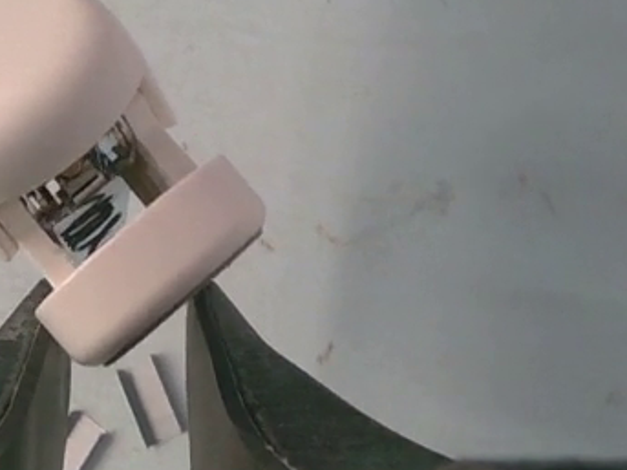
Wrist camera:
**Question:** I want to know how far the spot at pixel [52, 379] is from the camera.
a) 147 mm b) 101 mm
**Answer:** b

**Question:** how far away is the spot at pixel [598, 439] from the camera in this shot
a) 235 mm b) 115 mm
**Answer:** a

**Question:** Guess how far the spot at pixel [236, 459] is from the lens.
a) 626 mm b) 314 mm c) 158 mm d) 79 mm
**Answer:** d

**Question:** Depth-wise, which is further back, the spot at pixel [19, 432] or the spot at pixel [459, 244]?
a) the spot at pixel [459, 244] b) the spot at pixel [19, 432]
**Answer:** a

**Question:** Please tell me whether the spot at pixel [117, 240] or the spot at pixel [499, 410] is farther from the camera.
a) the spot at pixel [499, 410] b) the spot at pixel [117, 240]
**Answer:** a

